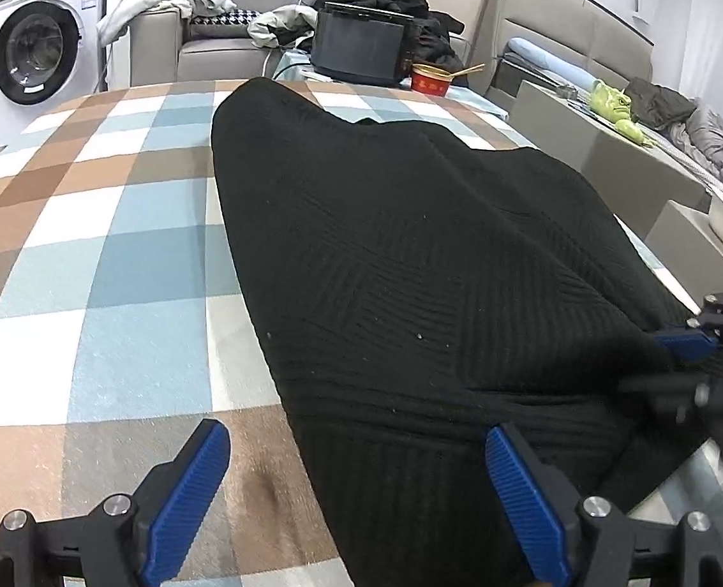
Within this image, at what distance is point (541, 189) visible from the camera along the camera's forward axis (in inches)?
12.59

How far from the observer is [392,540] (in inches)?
3.92

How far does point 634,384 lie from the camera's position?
0.498 ft

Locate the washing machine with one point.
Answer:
[39, 52]

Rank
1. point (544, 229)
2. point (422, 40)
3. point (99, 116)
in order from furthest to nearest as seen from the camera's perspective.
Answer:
point (422, 40)
point (99, 116)
point (544, 229)

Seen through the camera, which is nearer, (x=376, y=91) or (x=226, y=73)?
(x=376, y=91)

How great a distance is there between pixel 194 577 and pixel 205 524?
1.9 centimetres

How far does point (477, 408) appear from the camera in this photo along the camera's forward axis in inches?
5.12

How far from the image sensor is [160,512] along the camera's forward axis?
63 mm

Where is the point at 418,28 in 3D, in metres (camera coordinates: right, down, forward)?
(0.148, -0.698, 0.858)

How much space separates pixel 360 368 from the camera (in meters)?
0.136

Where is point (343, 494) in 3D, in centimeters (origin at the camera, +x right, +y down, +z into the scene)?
(-0.5, 6.0, 10.8)

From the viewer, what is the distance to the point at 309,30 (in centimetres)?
125.7

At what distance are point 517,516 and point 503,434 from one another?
27mm

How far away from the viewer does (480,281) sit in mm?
188

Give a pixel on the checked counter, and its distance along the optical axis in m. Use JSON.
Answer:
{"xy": [48, 275], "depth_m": 0.159}

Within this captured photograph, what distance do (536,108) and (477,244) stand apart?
838 millimetres

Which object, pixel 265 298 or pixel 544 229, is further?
pixel 544 229

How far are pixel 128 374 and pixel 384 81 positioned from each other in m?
0.977
